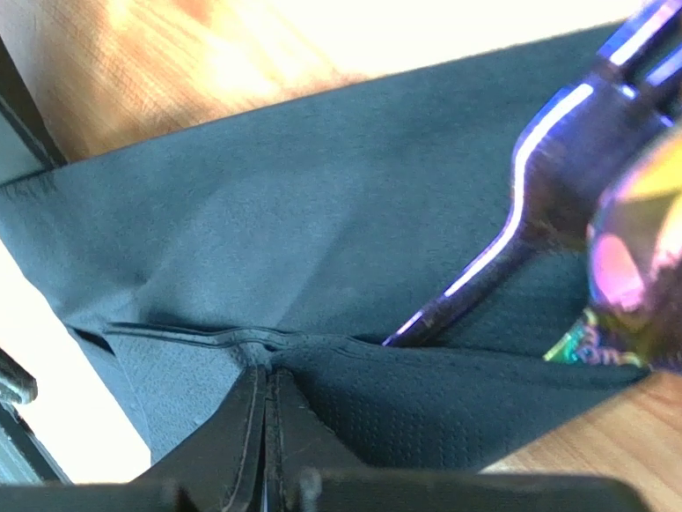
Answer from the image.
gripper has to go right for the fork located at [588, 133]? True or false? True.
